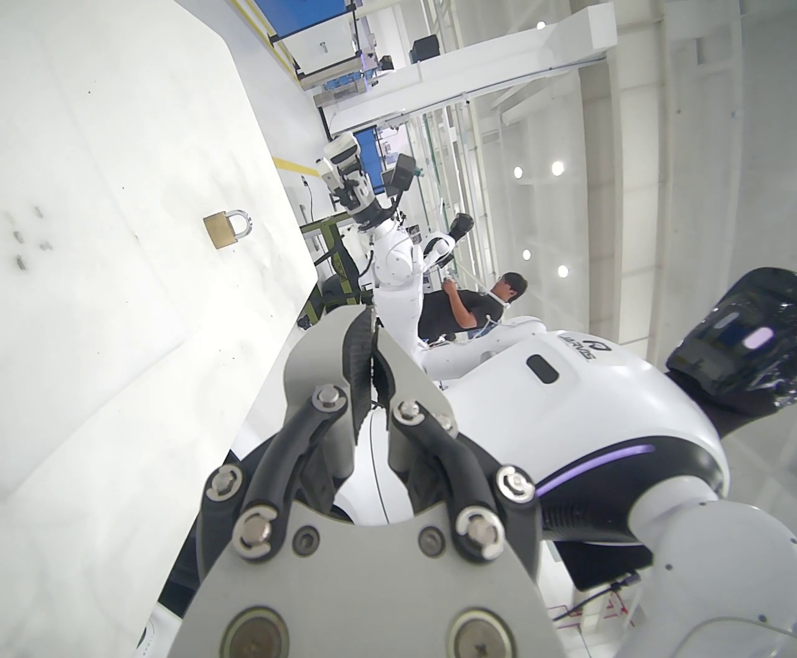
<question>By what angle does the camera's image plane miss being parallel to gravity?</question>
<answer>About 3 deg.</answer>
